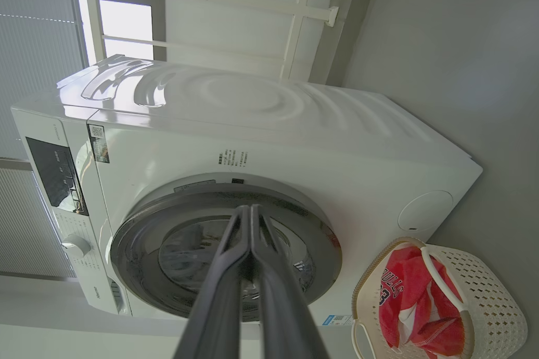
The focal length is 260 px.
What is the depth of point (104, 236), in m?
0.599
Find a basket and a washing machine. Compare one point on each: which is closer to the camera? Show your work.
Basket: pixel (493, 316), depth ≈ 37.2 cm
Washing machine: pixel (167, 142), depth ≈ 45.3 cm
Compare the depths: 37.2 < 45.3
Closer to the camera: basket
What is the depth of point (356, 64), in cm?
110.5
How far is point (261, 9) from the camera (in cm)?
121.0
